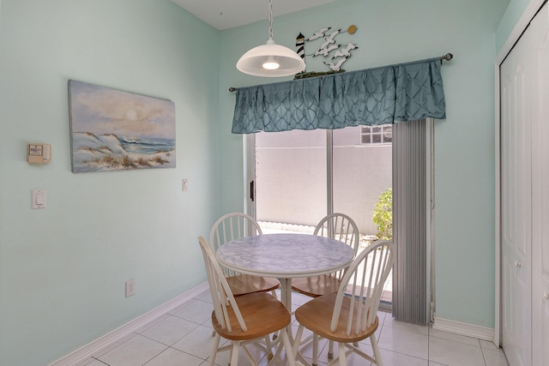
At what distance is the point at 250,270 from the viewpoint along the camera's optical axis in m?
1.60

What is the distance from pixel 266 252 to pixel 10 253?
1.45 metres

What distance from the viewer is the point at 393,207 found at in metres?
2.54

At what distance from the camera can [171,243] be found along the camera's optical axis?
111 inches

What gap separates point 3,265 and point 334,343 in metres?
2.15

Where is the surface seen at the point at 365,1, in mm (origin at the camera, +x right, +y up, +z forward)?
(778, 1549, 2586)

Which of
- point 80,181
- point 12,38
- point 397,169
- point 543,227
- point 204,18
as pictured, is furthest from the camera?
point 204,18

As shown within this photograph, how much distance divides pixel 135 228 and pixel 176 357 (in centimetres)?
102

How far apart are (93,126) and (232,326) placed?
162 centimetres

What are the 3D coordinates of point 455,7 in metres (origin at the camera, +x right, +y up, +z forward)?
(1.35, 1.32, 2.28)

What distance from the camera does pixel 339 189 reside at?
296 cm

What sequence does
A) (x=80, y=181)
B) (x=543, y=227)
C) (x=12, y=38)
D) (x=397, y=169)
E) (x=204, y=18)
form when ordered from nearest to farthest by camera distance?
1. (x=543, y=227)
2. (x=12, y=38)
3. (x=80, y=181)
4. (x=397, y=169)
5. (x=204, y=18)

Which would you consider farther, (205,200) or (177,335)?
(205,200)

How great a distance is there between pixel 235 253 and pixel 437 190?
64.4 inches

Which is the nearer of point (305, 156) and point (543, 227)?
point (543, 227)

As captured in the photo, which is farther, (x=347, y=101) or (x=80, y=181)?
(x=347, y=101)

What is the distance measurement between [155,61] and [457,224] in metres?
2.79

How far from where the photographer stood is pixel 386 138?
8.86ft

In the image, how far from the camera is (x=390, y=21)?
2500 millimetres

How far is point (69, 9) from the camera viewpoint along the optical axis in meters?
1.97

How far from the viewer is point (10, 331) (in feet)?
5.63

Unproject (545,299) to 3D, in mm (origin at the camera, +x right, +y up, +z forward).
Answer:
(1173, -504, 1312)

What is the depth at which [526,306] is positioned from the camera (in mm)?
1590
